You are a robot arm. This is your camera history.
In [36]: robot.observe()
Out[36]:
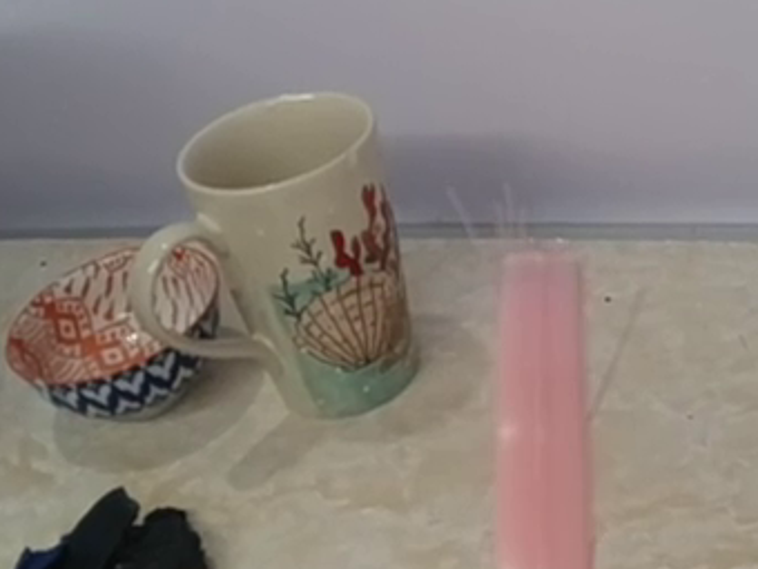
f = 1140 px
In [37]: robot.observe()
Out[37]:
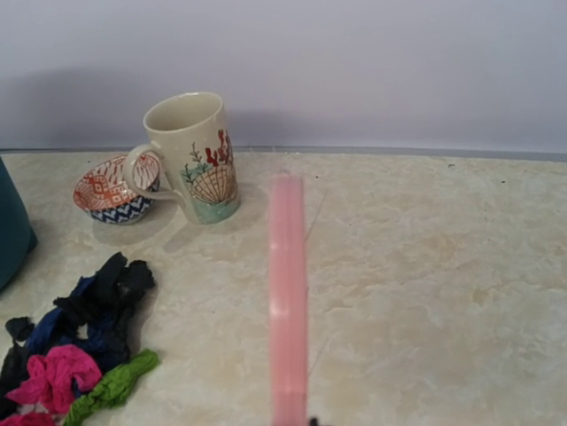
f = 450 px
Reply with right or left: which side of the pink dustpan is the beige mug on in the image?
left
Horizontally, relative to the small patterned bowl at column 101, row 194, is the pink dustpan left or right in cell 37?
right
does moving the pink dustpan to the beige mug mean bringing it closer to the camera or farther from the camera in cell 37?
farther
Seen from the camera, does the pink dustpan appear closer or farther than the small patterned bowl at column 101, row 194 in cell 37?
closer
